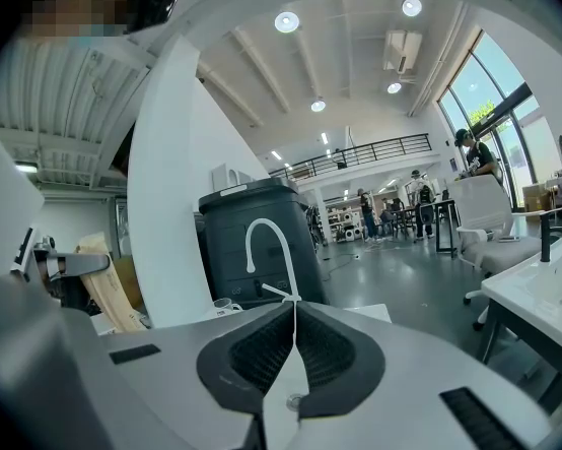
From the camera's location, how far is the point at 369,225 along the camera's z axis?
3.997 meters

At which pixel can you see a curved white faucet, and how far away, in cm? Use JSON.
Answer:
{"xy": [287, 257], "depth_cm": 40.0}

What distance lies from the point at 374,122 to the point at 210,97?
5.414 m

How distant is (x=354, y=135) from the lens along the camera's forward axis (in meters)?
4.864

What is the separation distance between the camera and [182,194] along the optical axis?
67.3cm

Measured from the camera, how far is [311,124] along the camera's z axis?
517.8 centimetres

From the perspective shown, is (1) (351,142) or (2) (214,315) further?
(1) (351,142)

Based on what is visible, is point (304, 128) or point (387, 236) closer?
point (387, 236)

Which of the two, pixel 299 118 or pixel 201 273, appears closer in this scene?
pixel 201 273

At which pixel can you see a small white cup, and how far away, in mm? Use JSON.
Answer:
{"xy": [226, 308], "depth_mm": 482}

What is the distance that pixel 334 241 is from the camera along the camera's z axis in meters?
4.689

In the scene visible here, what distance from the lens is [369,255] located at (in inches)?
106.36

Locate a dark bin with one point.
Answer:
(253, 231)

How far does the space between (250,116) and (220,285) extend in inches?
250.74

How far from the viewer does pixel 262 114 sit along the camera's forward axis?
17.713 feet

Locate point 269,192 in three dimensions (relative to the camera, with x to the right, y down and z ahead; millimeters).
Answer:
(-54, -149, 697)

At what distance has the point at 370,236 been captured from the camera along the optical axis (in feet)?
13.162

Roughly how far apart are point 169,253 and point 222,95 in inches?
231.10

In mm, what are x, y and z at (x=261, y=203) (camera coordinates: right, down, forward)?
(-91, -98, 702)

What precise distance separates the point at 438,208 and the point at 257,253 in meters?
2.620
